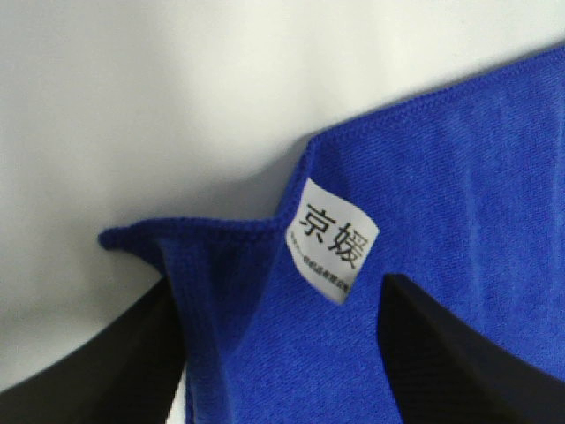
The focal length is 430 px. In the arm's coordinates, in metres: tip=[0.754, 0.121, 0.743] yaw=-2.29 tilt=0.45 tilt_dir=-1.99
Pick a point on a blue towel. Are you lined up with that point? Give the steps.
Blue towel: pixel (455, 168)
Going straight down, the gripper lands at: (269, 295)
Gap right in the image ≈ 0.072 m
Gap up in the image ≈ 0.033 m
Image right, in the arm's axes = (cos(yaw), sin(yaw)) = (cos(-2.29), sin(-2.29)) = (-0.659, -0.752)
Image up, in the arm's axes = (-sin(yaw), cos(yaw)) = (0.752, -0.659)
Move = gap right × image right + gap up × image up = 0.072 × (-0.659, -0.752) + 0.033 × (0.752, -0.659) = (-0.023, -0.076) m
New position = tip + move = (0.754, 0.121) + (-0.023, -0.076) = (0.731, 0.045) m
Distance to move = √((-0.023)² + (-0.076)²) = 0.079 m
Lined up (within 0.02 m)? 0.079 ≥ 0.02, so no
